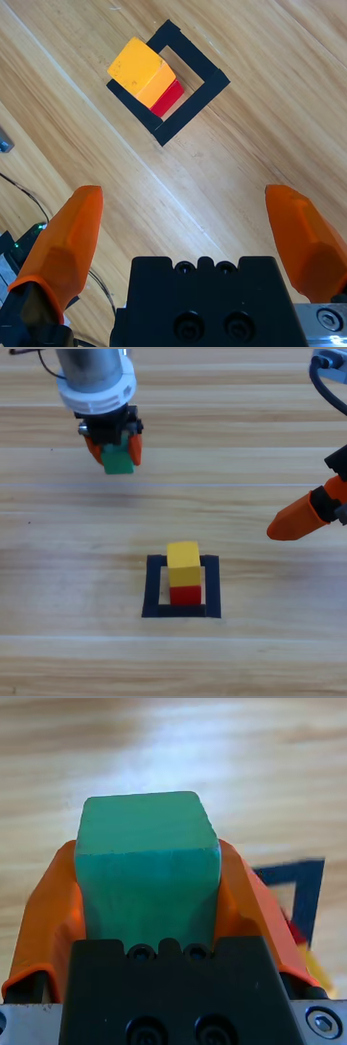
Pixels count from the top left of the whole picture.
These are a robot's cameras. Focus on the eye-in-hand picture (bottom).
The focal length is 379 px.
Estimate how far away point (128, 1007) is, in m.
0.067
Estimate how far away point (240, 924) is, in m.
0.099
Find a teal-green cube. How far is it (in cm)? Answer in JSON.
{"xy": [146, 871], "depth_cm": 10.9}
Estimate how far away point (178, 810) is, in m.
0.123
